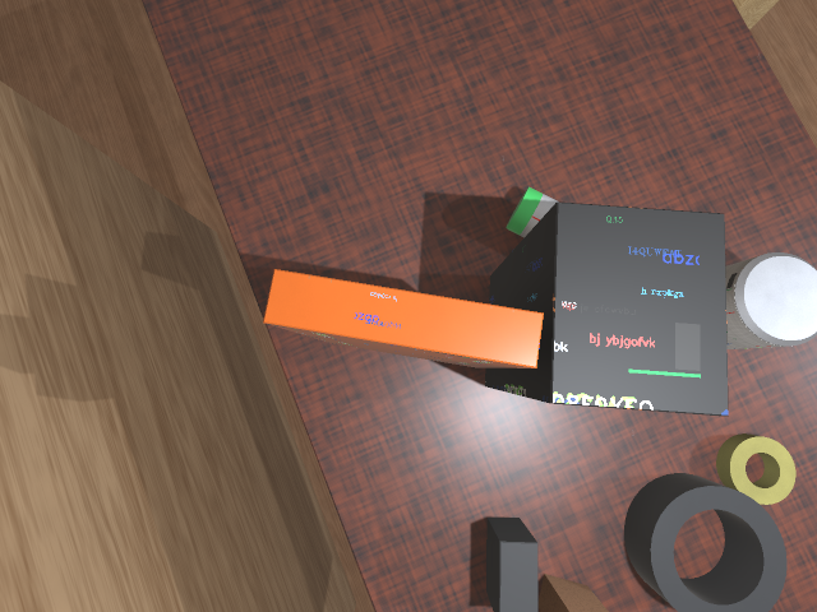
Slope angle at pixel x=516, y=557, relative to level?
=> 0°
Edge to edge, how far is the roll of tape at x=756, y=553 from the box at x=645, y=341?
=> 4.1 in
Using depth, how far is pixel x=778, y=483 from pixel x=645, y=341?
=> 12.3 in
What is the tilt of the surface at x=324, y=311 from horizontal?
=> 0°
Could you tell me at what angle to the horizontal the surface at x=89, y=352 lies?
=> 90°
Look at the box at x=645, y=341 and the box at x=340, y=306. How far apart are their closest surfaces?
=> 0.3 in
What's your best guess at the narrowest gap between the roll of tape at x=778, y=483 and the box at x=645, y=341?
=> 5.6 in
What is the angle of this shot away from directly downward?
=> 8°
